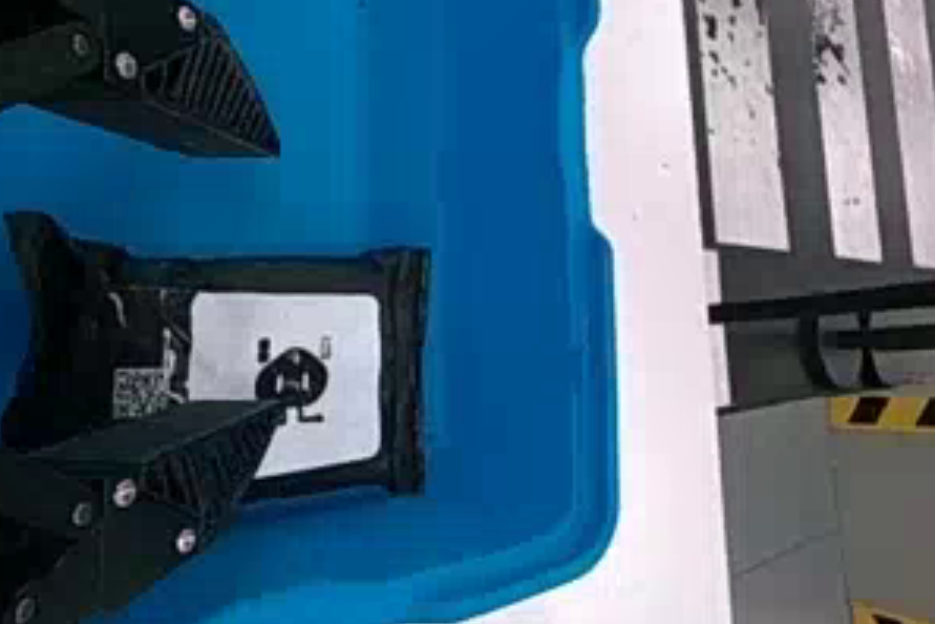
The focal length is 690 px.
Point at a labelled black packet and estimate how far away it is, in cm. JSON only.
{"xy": [162, 332], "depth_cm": 18.9}
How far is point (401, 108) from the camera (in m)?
0.291
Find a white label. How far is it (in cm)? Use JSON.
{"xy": [250, 326], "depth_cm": 20.6}
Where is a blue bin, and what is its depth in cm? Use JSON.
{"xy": [404, 7], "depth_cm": 29.7}
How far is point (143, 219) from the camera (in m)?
0.222
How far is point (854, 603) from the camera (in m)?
2.041
